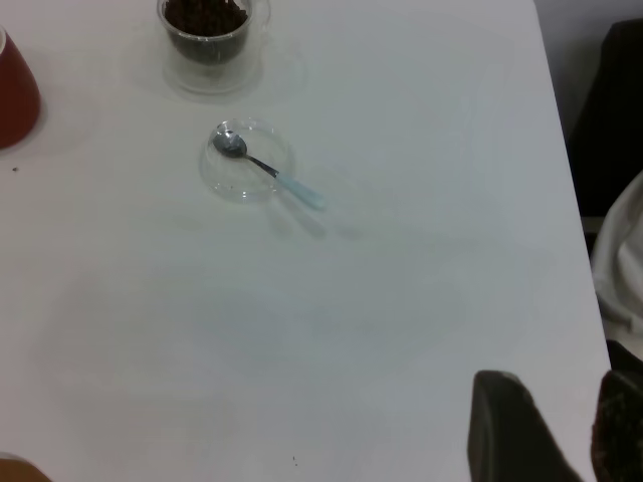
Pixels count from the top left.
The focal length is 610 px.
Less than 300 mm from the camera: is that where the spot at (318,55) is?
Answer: No.
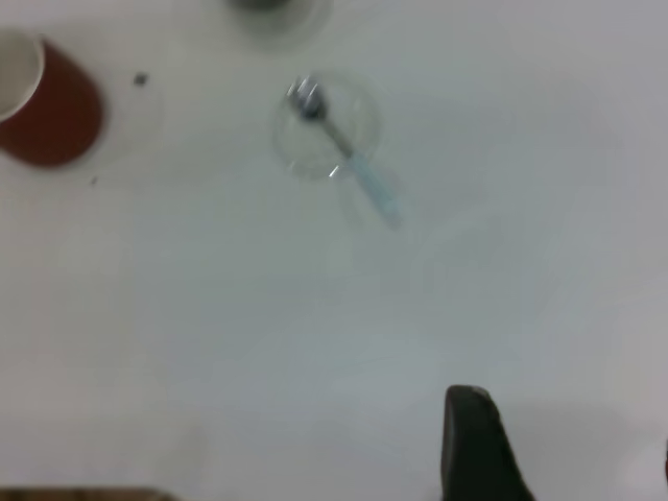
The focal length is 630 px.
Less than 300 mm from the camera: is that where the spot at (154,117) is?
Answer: No.
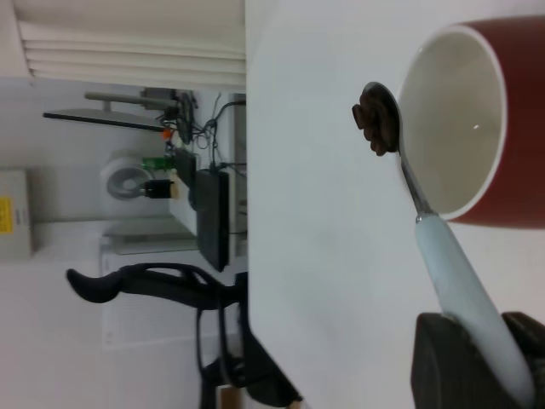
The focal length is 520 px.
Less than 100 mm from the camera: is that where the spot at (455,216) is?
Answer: No.
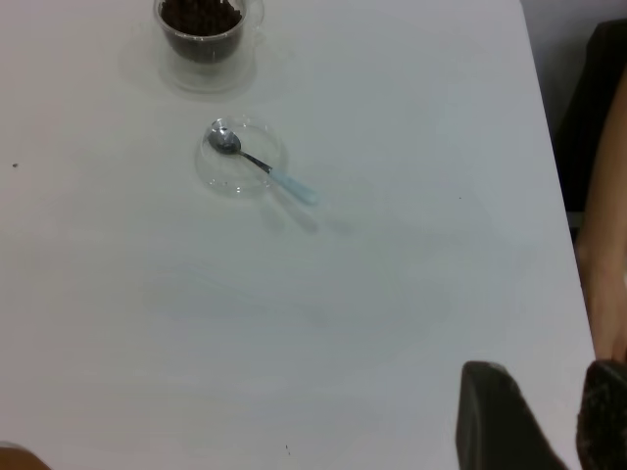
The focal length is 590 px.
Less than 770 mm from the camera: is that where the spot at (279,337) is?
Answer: Yes.
